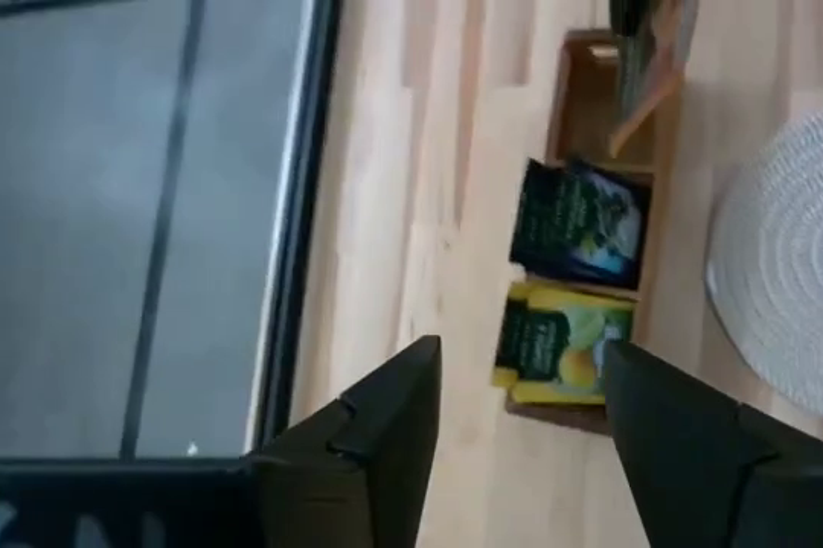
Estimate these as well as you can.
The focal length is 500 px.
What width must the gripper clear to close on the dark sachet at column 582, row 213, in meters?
Probably around 0.081 meters.
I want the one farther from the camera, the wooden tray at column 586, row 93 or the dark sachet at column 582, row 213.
It would be the wooden tray.
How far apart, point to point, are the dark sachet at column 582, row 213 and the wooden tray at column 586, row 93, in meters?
0.112 meters
